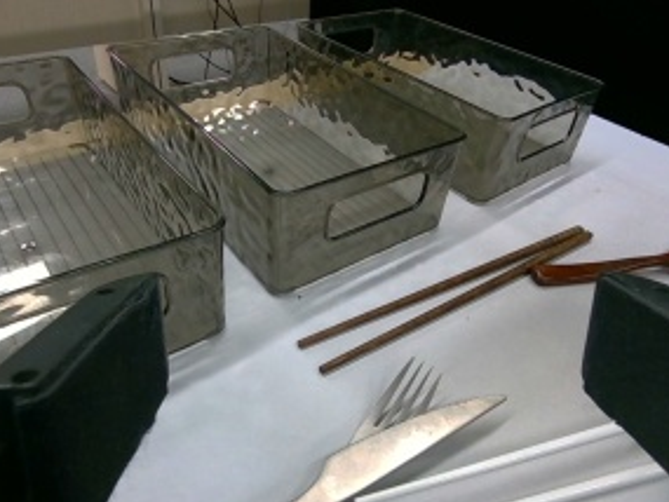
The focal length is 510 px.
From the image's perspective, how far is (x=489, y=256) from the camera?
14.45 inches

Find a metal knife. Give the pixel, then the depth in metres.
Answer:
(390, 456), 0.229 metres

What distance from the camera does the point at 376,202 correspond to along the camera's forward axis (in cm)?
40.0

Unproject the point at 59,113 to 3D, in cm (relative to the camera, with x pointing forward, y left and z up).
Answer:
(40.8, 22.1, 11.1)

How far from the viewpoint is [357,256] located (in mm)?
340

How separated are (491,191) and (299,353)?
0.732 ft

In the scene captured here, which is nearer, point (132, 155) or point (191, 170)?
point (132, 155)

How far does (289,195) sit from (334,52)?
26.8cm

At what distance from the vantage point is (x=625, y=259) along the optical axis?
0.365 meters

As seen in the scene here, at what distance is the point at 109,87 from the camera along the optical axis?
1.556ft

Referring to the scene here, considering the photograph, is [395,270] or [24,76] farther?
[24,76]

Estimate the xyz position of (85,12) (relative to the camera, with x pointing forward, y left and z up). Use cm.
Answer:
(122.4, 60.0, 57.5)

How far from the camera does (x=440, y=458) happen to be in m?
0.241

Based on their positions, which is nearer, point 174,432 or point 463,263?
point 174,432

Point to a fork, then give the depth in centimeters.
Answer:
[404, 395], 25.9 centimeters

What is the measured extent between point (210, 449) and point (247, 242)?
12.8cm

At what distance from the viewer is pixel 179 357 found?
0.893 feet

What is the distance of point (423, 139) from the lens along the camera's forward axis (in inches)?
14.69

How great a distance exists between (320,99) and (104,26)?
107.0 centimetres
